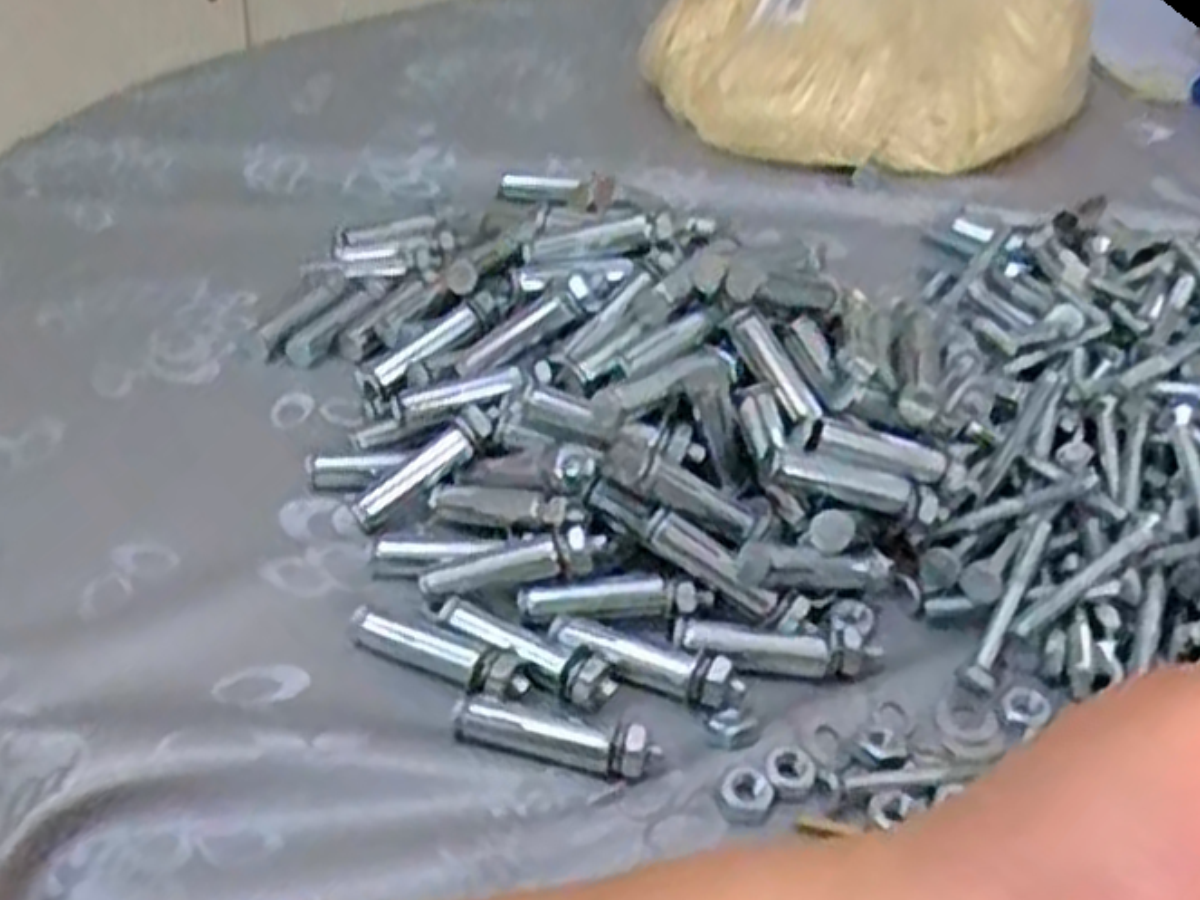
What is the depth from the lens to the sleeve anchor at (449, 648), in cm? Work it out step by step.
Opposite edges: (352, 620), (527, 690)
Actual size parallel to the image plane ≈ 5.1 cm
Size in pixels = sqrt((527 - 352)^2 + (690 - 620)^2) = 188 px
Focal length ≈ 1320 px
Depth = focal length * actual size / size in pixels = 1320 * 5.1 / 188 = 35.8 cm
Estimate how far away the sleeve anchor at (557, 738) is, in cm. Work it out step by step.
Opposite edges: (452, 722), (660, 759)
Actual size parallel to the image plane ≈ 5.4 cm
Size in pixels = sqrt((660 - 452)^2 + (759 - 722)^2) = 211 px
Depth = focal length * actual size / size in pixels = 1320 * 5.4 / 211 = 33.8 cm
